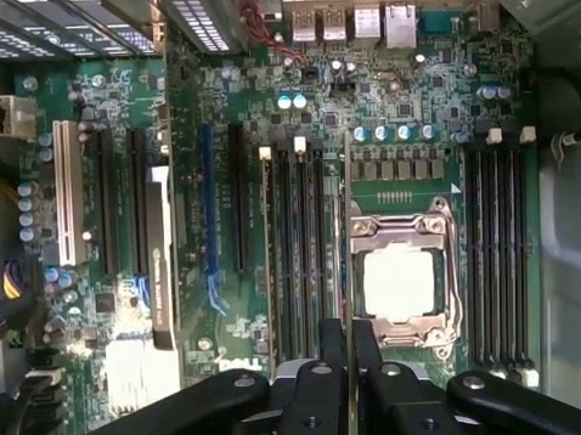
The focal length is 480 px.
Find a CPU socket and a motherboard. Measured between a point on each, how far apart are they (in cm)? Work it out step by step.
CPU socket: pixel (405, 254), depth: about 29.2 cm
Motherboard: pixel (219, 203), depth: about 29.6 cm
Difference across the image: about 11.8 cm
Depth difference = 29.6 - 29.2 = 0.4 cm
Distance = sqrt(difference across the image^2 + depth difference^2) = sqrt(11.8^2 + 0.4^2) = 11.8 cm
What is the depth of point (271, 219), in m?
0.29
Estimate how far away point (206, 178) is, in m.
0.28
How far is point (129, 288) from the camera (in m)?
0.30
